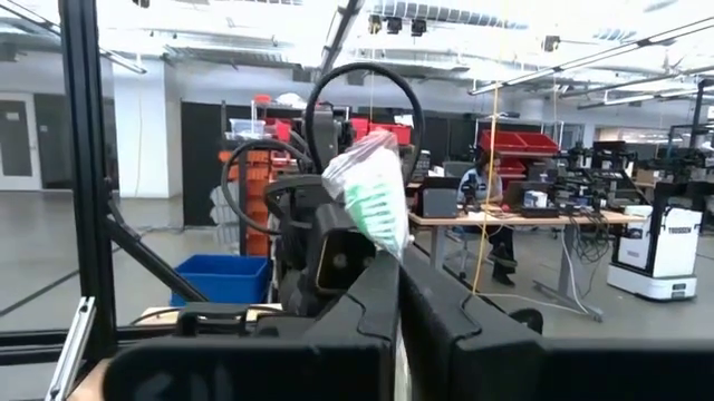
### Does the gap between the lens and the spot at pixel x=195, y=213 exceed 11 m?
no

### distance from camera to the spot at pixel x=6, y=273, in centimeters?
about 302.9 cm

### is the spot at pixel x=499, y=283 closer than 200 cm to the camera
no

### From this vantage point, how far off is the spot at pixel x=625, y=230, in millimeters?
about 3149 mm

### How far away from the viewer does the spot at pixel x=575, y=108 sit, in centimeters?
about 533.9 cm

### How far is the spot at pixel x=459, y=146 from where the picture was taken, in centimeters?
about 515.9 cm

